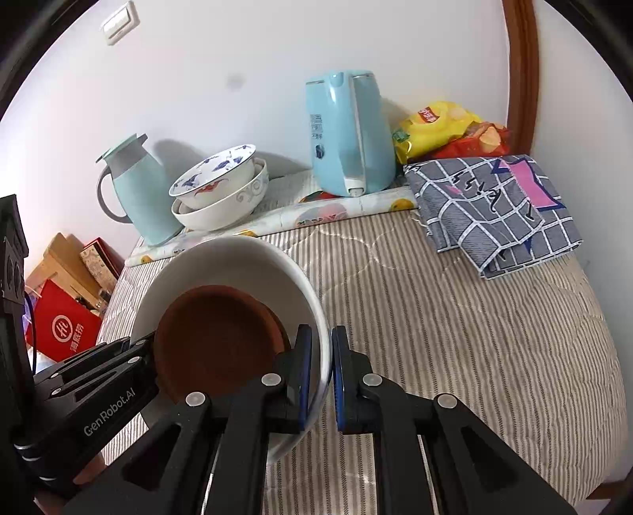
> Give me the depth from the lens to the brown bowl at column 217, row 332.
12.0 cm or so.
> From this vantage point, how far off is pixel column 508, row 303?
Maybe 22.5 cm.
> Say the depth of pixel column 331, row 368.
Close to 8.9 cm.
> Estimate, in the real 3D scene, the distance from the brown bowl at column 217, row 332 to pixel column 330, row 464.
16.8 cm or so.
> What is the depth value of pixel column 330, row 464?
Roughly 17.3 cm from the viewpoint.
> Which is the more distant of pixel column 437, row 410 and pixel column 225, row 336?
Pixel column 225, row 336, I'd say.
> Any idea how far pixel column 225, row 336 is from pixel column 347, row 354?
Approximately 6.9 cm.
